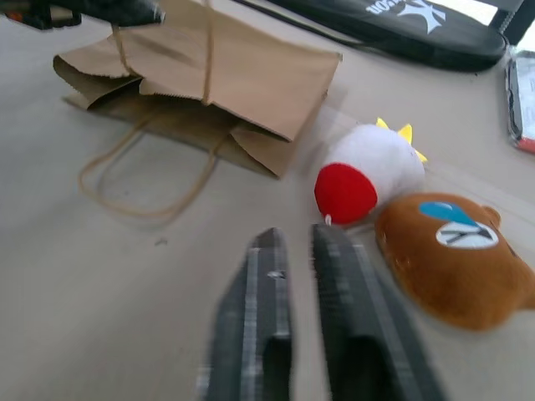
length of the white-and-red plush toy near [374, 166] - 86 millimetres
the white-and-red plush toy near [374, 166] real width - 61 millimetres
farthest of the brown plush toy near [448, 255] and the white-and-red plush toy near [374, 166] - The white-and-red plush toy
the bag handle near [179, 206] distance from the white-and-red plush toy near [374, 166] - 143 millimetres
